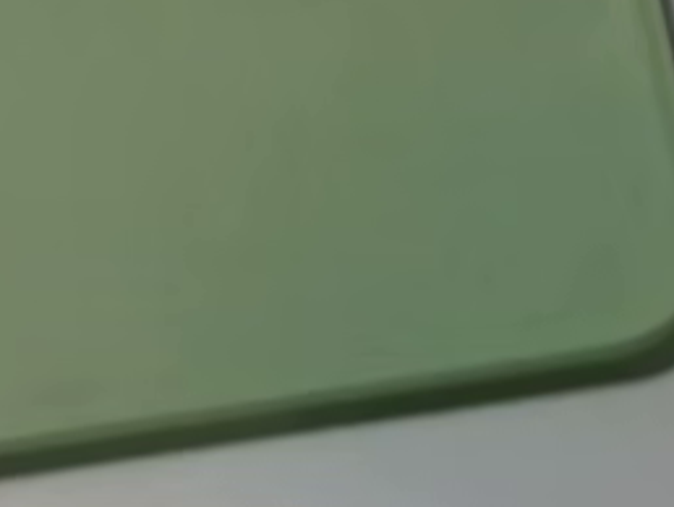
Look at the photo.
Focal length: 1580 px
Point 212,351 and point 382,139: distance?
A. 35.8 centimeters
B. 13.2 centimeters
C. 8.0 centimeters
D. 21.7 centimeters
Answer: C.
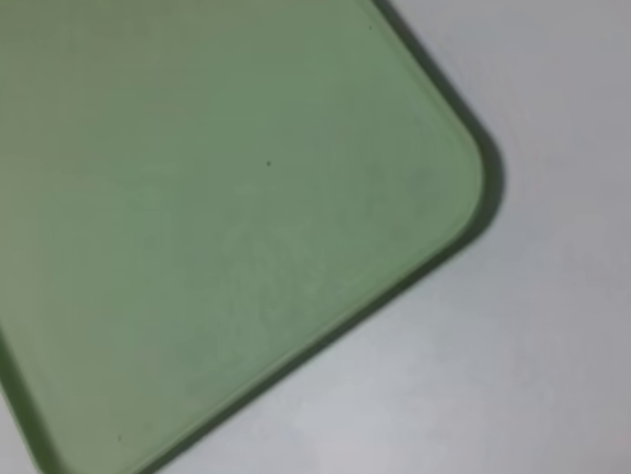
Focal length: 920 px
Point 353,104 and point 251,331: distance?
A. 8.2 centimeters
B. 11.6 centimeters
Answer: B.
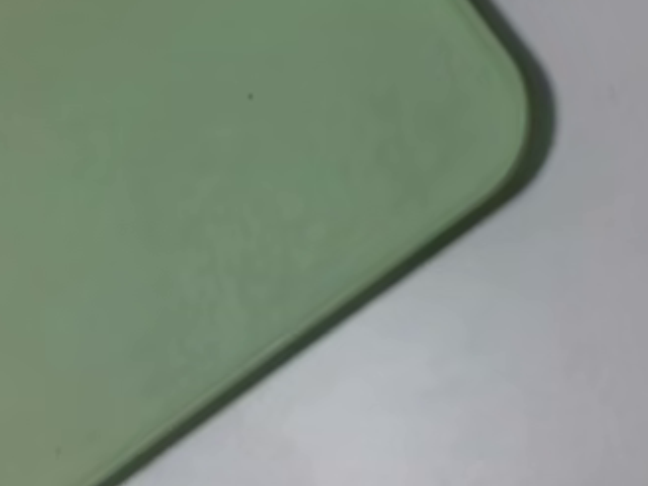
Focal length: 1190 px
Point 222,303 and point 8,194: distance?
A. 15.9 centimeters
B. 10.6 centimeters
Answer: B.
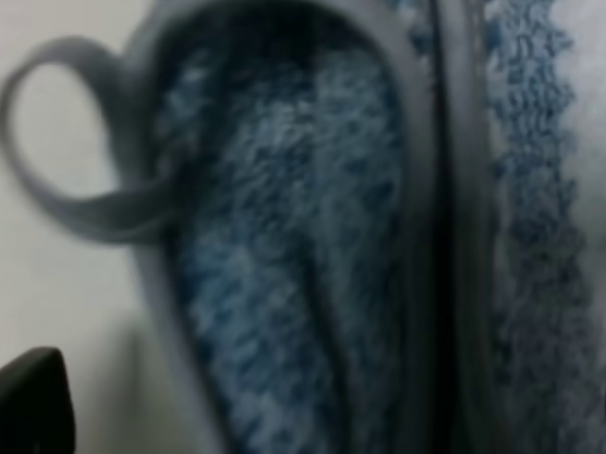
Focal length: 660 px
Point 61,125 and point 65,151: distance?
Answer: 0.6 centimeters
